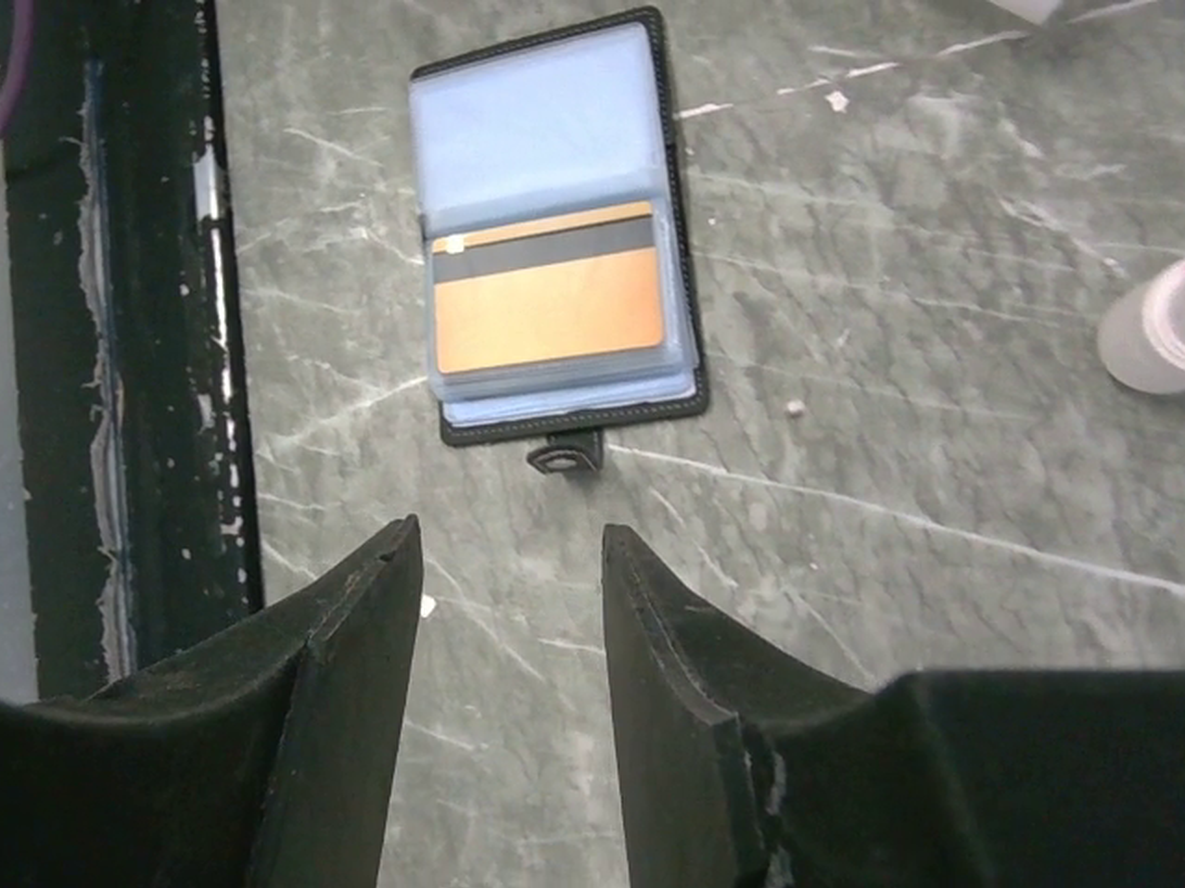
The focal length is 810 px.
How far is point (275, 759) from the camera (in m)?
0.07
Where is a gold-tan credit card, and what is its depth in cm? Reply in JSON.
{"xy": [547, 282], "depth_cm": 29.7}
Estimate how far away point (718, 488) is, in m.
0.29
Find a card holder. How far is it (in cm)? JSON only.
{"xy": [553, 212], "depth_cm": 30.0}
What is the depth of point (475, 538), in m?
0.32
